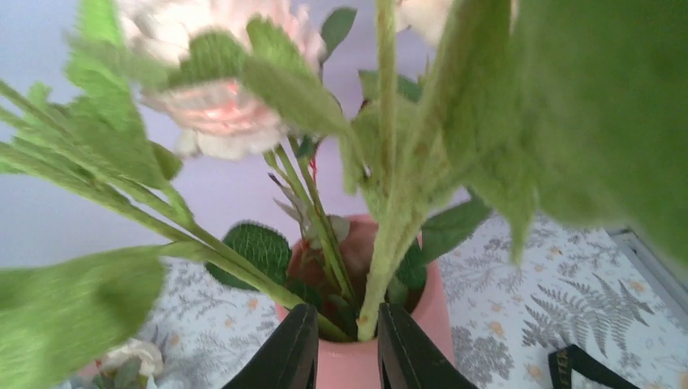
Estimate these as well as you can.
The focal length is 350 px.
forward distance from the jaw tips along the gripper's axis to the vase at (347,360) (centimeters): 3.8
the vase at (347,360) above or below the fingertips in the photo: below
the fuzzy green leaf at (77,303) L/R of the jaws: left
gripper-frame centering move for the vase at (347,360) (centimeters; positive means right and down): (-0.2, 6.2)
